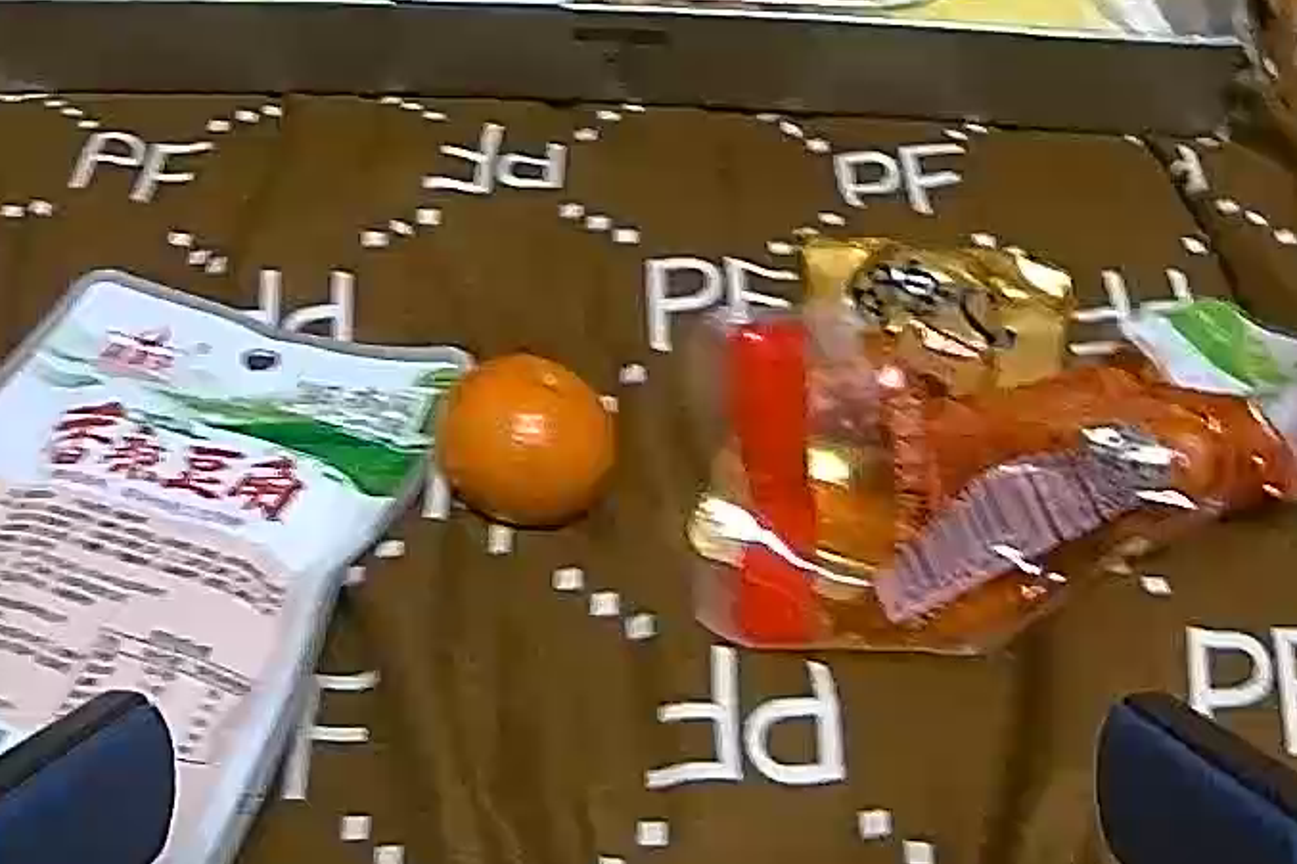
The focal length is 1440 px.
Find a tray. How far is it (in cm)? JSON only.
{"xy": [39, 27], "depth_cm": 35.2}
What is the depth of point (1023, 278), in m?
0.312
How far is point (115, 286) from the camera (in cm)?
30.6
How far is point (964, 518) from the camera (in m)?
0.246
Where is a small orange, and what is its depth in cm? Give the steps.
Pixel: (527, 443)
Opposite edges: (449, 402), (607, 481)
Apparent size = sqrt((607 - 449)^2 + (481 - 402)^2) = 177 px
Actual size: about 3.2 cm
Depth = focal length * actual size / apparent size = 1440 * 3.2 / 177 = 26.0 cm
